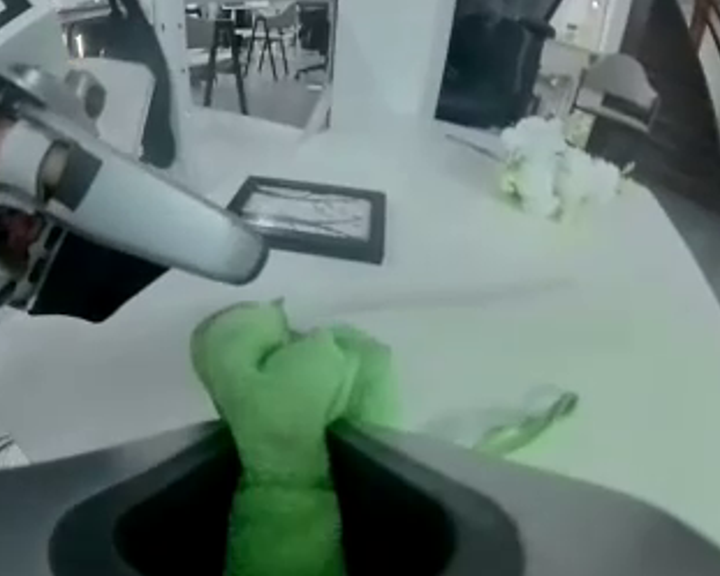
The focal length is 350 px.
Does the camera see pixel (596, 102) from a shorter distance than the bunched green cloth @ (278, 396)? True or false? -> false
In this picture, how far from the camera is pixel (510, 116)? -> about 1149 mm
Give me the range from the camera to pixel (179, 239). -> about 115 mm
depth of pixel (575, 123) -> about 371 mm
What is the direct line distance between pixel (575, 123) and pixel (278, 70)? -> about 3708 mm
